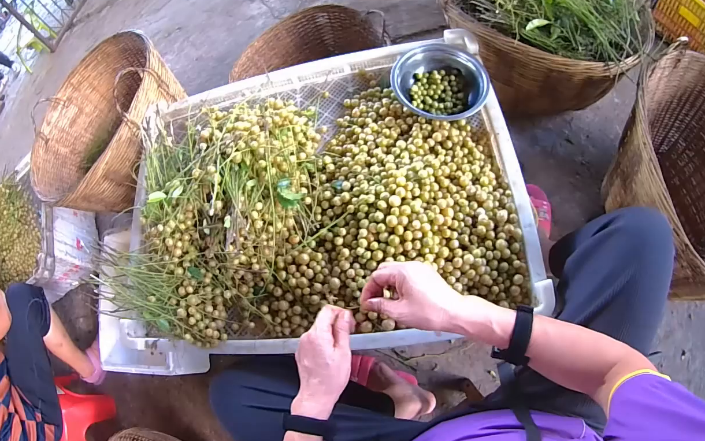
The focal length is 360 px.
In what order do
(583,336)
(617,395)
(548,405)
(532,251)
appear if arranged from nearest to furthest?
(617,395)
(583,336)
(548,405)
(532,251)

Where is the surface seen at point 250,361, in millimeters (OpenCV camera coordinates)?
(-191, 271, 623)

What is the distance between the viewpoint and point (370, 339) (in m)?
0.531

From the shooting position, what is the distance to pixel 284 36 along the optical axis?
106.9 centimetres

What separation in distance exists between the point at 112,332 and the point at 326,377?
0.860 meters

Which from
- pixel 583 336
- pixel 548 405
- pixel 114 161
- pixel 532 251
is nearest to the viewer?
pixel 583 336

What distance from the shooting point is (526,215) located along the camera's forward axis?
1.771 ft

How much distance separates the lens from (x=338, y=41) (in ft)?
3.624

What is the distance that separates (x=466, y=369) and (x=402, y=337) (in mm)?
373

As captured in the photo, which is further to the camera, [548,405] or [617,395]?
[548,405]

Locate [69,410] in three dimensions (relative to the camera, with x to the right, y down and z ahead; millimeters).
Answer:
(-938, 666, 786)

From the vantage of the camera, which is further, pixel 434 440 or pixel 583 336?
pixel 434 440

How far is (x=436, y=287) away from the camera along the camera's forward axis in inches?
16.29

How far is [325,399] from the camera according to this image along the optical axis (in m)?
0.381

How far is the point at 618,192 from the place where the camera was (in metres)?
0.641

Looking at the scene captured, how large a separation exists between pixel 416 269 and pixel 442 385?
523 millimetres

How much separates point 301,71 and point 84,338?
3.990ft

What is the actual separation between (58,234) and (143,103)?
66.8 cm

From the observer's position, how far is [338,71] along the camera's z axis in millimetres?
725

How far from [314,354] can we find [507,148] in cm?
46.0

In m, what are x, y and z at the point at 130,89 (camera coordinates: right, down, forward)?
(-0.848, -0.496, 1.103)

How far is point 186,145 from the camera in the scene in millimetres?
645
